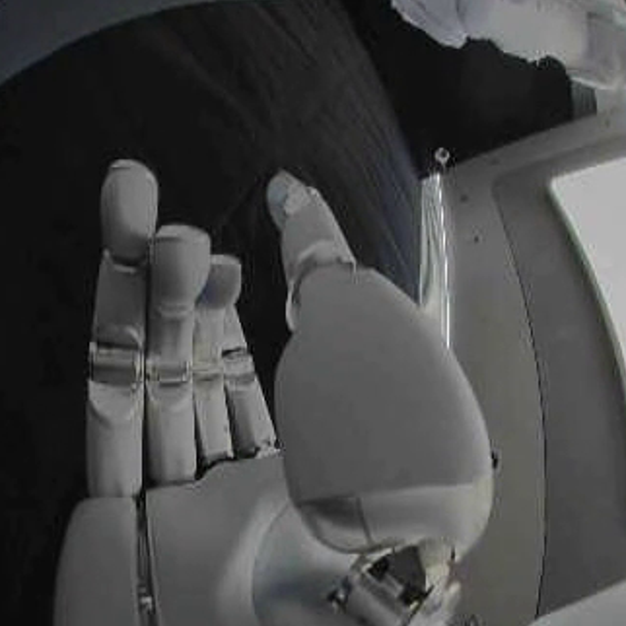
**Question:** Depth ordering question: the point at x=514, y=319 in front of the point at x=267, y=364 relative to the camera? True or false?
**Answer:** false

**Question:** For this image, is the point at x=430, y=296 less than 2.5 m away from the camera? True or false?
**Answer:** true

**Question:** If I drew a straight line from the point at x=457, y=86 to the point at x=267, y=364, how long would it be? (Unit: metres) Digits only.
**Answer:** 2.66

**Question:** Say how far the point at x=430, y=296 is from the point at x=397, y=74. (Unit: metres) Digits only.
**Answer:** 1.75

